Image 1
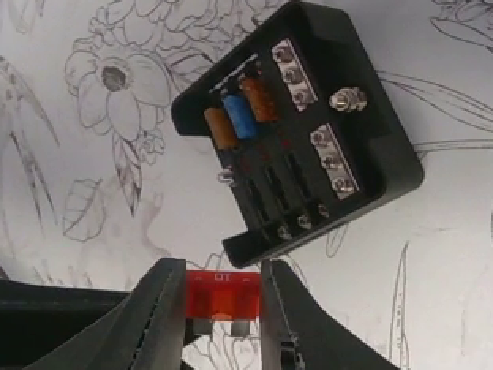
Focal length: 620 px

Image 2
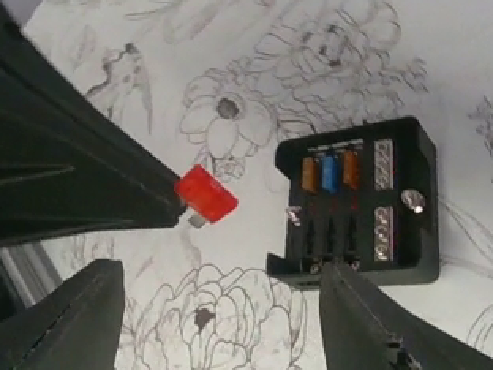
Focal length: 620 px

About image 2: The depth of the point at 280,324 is 36.8 cm.
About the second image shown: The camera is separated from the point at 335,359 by 12.6 cm.
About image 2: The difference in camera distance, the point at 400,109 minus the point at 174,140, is -9.7 cm.
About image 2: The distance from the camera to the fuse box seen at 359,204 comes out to 34.1 cm.
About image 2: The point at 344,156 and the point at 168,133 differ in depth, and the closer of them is the point at 344,156.
